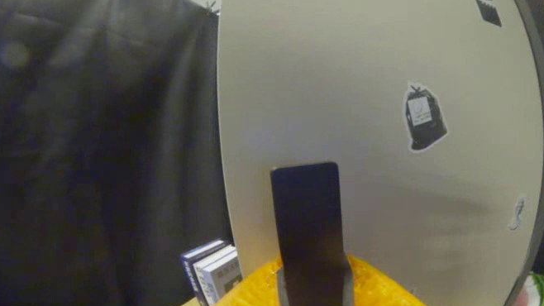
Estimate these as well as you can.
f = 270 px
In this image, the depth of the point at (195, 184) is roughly 93.5 centimetres.
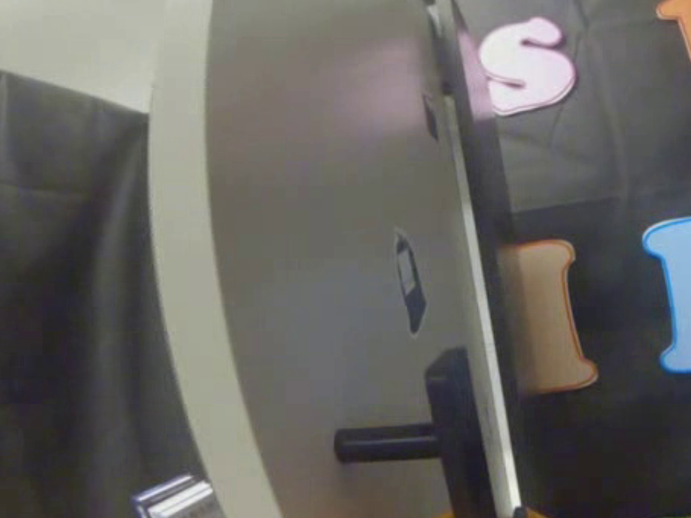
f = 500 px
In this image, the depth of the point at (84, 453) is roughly 88.9 centimetres.
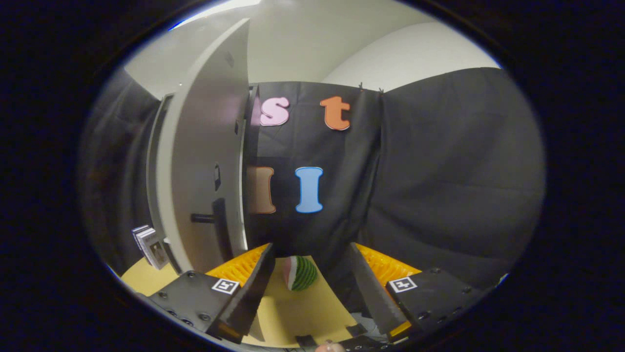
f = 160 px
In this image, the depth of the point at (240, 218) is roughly 42.0 centimetres.
